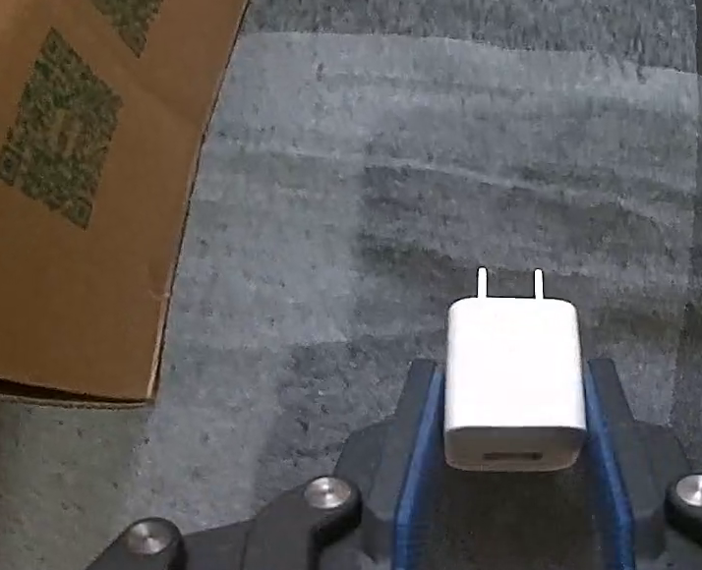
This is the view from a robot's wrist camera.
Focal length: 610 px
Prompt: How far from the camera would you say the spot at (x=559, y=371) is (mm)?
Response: ~108 mm.

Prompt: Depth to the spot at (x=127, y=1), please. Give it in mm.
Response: ~130 mm.

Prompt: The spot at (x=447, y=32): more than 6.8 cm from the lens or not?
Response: Yes.

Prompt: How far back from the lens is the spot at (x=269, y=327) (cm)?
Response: ~15.8 cm.

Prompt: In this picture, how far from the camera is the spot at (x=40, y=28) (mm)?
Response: ~106 mm.

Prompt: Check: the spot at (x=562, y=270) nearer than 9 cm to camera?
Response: No.

